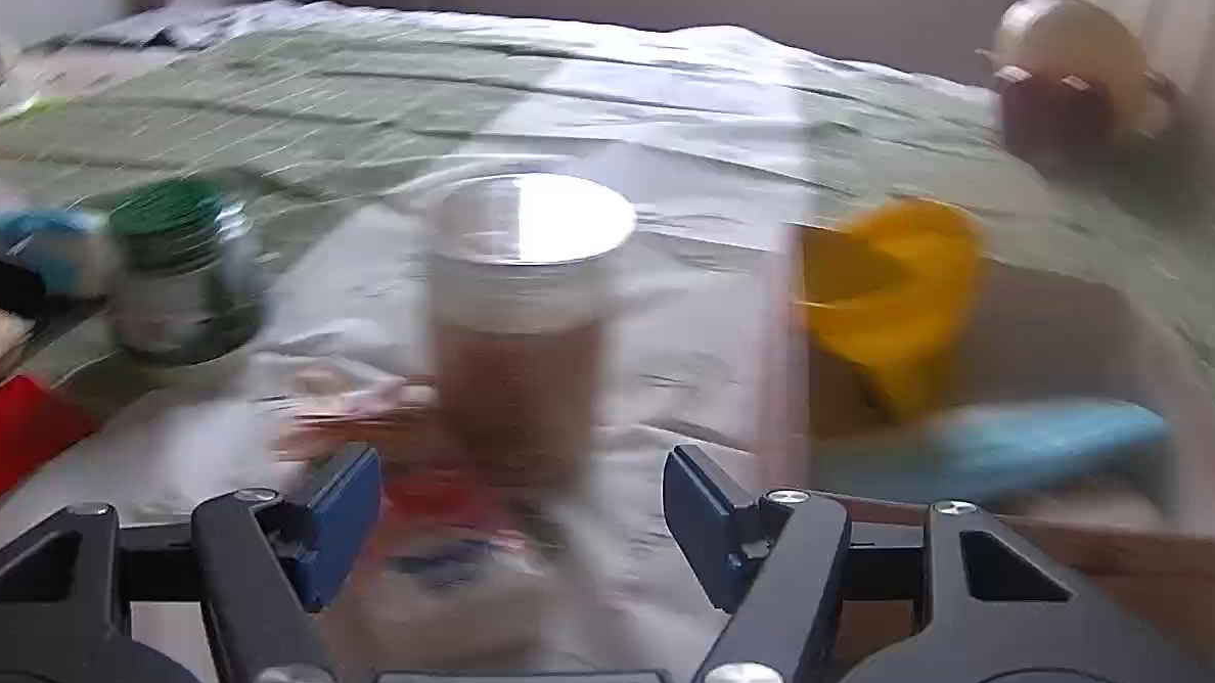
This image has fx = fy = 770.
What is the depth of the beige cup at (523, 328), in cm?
27.7
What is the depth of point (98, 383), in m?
0.329
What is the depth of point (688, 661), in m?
0.212
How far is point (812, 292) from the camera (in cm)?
33.8
